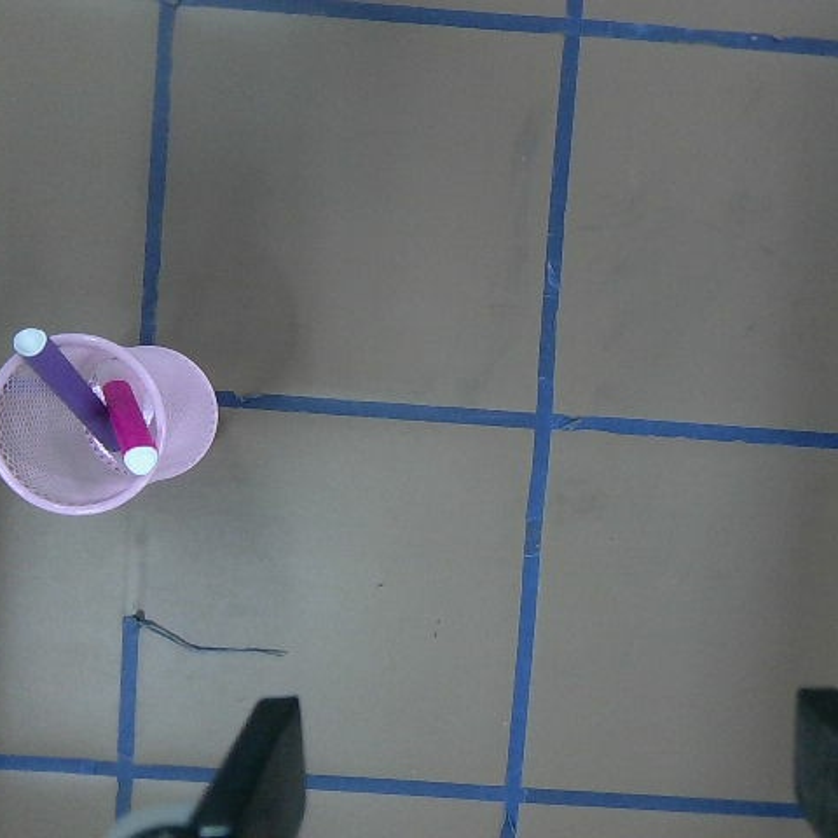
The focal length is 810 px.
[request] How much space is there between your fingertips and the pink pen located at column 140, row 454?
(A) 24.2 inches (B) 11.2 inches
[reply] (B) 11.2 inches
